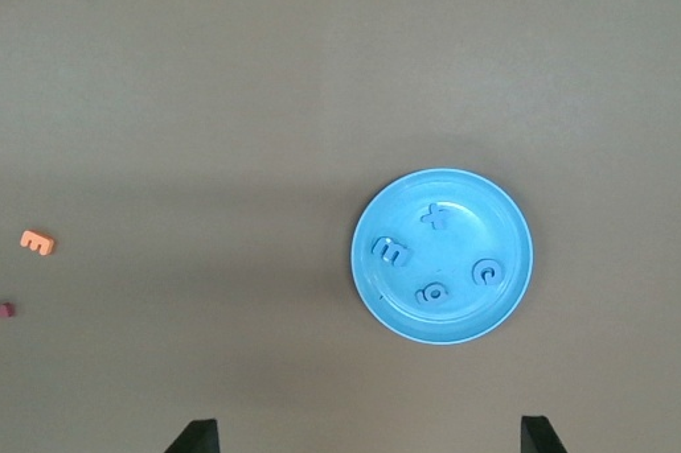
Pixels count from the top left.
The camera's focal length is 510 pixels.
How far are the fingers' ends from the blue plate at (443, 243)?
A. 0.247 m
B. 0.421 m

B.

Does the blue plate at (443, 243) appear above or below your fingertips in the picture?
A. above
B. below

A.

